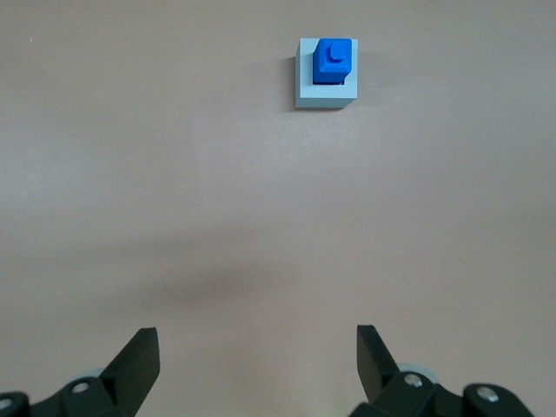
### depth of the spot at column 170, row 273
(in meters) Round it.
0.62 meters

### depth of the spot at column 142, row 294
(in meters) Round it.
0.62 meters

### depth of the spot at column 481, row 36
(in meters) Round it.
0.61 meters

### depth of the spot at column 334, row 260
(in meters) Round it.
0.63 meters

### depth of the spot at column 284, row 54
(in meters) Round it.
0.59 meters

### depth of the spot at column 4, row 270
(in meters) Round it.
0.60 meters

